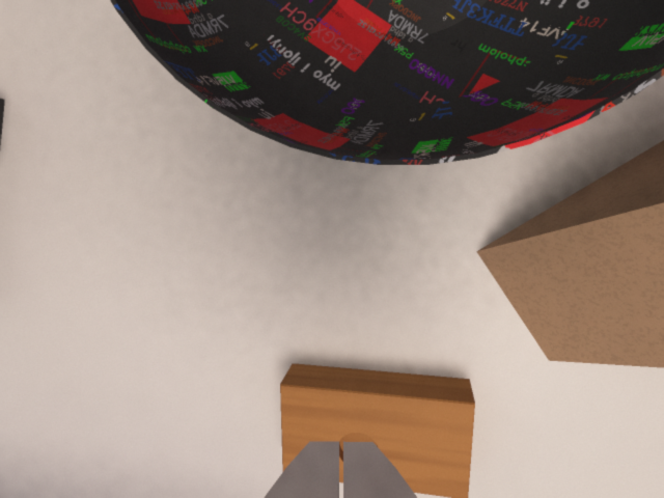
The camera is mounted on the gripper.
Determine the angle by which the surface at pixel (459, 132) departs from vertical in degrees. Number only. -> 25
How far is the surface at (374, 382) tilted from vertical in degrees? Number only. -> 0
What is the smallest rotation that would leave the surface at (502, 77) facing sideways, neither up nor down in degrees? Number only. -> 43
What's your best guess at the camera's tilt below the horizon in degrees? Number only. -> 74
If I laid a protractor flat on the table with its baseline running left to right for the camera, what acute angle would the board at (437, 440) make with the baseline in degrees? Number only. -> 0
